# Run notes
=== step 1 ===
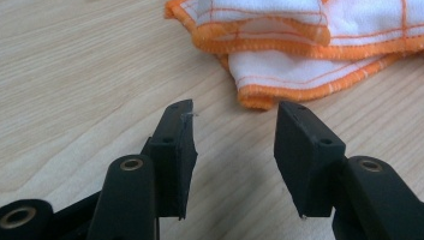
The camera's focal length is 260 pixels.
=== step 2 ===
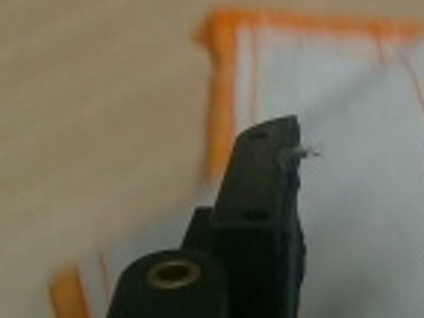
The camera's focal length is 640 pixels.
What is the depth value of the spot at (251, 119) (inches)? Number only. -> 6.5
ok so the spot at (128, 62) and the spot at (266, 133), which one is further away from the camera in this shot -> spot at (128, 62)
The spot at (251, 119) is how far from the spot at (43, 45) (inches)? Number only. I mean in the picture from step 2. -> 2.4
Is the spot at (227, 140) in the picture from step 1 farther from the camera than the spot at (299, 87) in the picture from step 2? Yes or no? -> No
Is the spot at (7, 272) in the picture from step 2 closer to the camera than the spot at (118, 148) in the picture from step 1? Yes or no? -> No
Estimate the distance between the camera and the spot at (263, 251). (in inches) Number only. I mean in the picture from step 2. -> 3.0
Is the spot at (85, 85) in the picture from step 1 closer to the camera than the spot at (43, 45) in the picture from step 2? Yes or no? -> Yes
